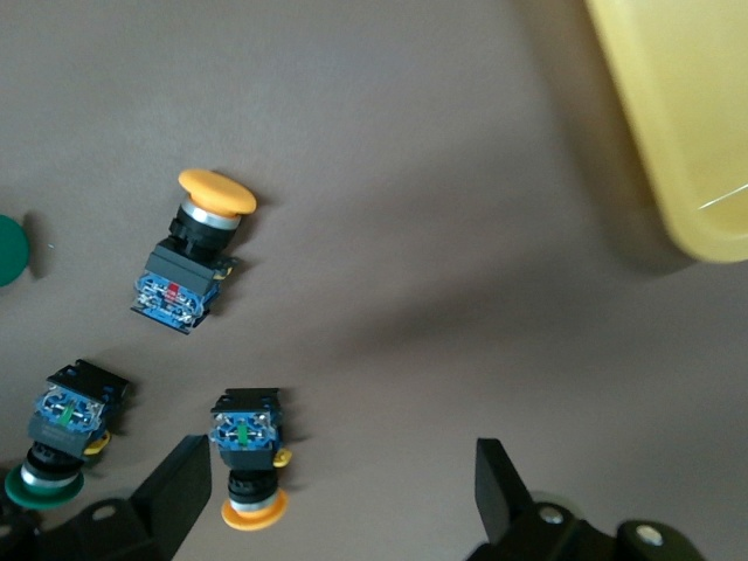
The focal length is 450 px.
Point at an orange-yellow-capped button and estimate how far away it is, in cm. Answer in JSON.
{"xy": [216, 193], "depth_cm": 21.3}
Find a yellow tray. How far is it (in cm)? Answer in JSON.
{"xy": [676, 53], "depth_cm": 22.9}
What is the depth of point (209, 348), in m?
0.27
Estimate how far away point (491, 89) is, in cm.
23.3
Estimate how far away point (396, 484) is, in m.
0.29
